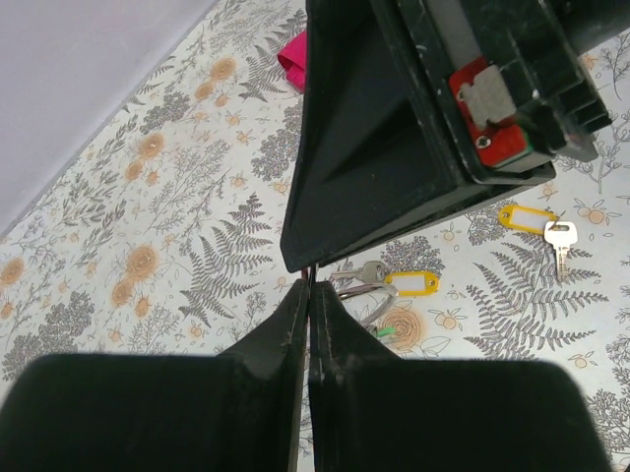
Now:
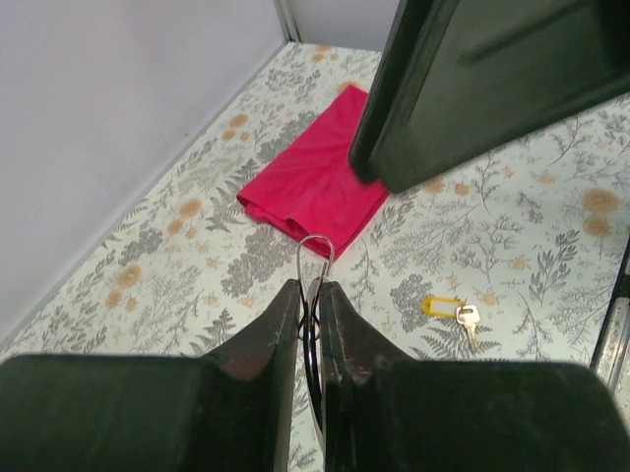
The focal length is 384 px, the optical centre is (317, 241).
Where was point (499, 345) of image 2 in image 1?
[598, 277]
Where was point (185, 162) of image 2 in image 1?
[220, 12]
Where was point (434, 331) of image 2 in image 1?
[510, 248]
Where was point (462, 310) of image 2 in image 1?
[554, 226]
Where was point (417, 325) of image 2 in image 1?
[489, 238]
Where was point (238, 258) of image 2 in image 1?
[274, 134]
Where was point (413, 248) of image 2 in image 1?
hidden
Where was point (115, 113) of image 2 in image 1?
out of view
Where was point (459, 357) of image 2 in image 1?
[538, 285]
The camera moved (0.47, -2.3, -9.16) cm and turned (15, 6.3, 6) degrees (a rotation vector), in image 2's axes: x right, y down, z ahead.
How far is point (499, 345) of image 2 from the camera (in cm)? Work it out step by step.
In image 1: (598, 277)
Lens distortion: small
Corrected for the turn = (598, 277) rotated by (-15, -6.3, -6) degrees = (557, 349)
Disparity in x = 557 - 499 = 58 px
Pixels from centre = 557 - 317 = 240 px
Depth = (focal length · move right - pixels from centre · move ahead) / disparity = (384 · 0.47 - 240 · (-9.16)) / 58 = (180.48 - (-2198.4)) / 58 = 2378.88 / 58 = 41.0 cm
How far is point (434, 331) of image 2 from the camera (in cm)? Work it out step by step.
In image 1: (510, 248)
Lens distortion: small
Corrected for the turn = (510, 248) rotated by (-15, -6.3, -6) degrees = (470, 330)
Disparity in x = 470 - 434 = 36 px
Pixels from centre = 470 - 317 = 153 px
Depth = (focal length · move right - pixels from centre · move ahead) / disparity = (384 · 0.47 - 153 · (-9.16)) / 36 = (180.48 - (-1401.48)) / 36 = 1581.96 / 36 = 43.9 cm
